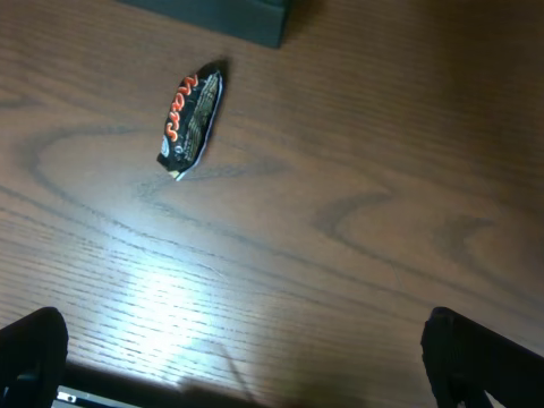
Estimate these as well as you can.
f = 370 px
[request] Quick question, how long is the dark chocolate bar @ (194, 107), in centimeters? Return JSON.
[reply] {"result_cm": 8.7}
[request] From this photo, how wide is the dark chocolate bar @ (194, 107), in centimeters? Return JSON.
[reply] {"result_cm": 3.2}
